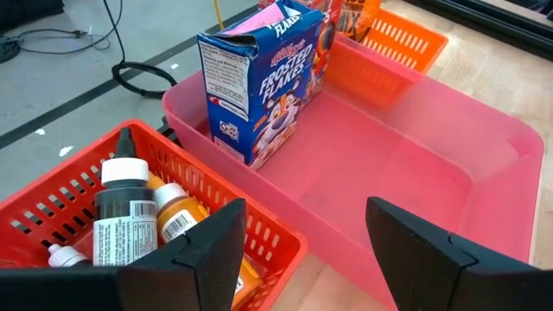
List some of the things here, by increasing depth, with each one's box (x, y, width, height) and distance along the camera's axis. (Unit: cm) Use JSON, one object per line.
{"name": "black paint bottle", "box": [93, 128, 64, 138], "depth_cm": 16.0}
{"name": "blue cereal box", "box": [198, 0, 126, 169], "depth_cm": 16.1}
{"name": "small white-capped bottle", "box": [48, 244, 44, 24], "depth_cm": 17.5}
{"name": "red plastic basket", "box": [0, 120, 307, 190], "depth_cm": 17.7}
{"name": "orange paint bottle", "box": [147, 172, 115, 138], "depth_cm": 18.5}
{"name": "red snack box", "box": [259, 0, 84, 107], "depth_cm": 28.7}
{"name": "pink plastic bin", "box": [163, 36, 380, 272], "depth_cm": 30.4}
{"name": "orange plastic basket", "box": [361, 9, 87, 64], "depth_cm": 34.1}
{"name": "black cable", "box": [103, 0, 74, 99], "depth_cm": 124.5}

